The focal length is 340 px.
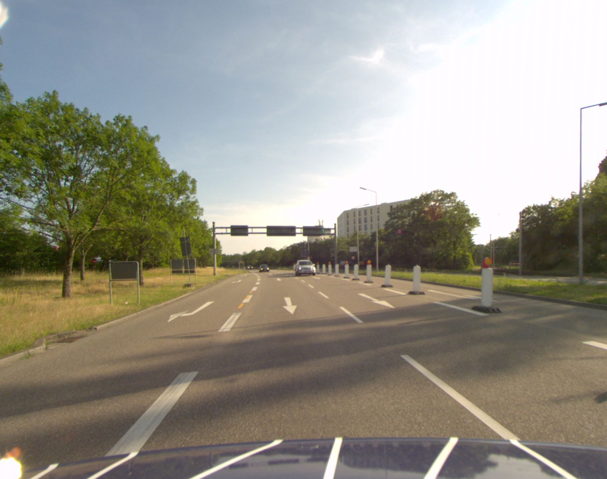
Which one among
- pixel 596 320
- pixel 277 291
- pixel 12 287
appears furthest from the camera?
pixel 12 287

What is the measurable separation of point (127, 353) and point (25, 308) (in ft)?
33.0

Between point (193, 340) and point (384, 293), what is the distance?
10149 millimetres

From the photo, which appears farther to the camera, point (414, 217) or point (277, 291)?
point (414, 217)

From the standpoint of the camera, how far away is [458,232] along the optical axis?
4864 cm

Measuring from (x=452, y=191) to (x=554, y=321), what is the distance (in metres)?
49.4

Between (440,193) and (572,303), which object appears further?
(440,193)

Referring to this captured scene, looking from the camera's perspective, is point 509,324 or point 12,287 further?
point 12,287

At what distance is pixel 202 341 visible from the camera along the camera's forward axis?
7.64 meters

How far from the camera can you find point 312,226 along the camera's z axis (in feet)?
169

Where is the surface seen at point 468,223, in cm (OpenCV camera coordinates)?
(2481, -228, 4891)

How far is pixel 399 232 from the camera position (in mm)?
50824

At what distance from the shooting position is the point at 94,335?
9.03 metres

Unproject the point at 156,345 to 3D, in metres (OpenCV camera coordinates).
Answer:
(-3.13, 2.31, 7.61)

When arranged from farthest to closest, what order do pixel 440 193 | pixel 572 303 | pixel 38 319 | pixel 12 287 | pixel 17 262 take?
pixel 440 193 > pixel 17 262 > pixel 12 287 > pixel 38 319 > pixel 572 303

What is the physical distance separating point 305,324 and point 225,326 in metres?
2.12

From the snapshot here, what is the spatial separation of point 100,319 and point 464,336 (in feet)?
33.6

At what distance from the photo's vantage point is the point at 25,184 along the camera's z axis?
49.1ft

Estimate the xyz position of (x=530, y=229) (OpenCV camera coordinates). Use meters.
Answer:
(36.67, -1.61, 51.59)

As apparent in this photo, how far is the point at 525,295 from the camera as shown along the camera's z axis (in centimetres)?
1135

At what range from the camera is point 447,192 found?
5594 cm

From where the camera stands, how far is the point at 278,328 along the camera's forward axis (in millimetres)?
8645

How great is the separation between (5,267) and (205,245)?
34.8 meters
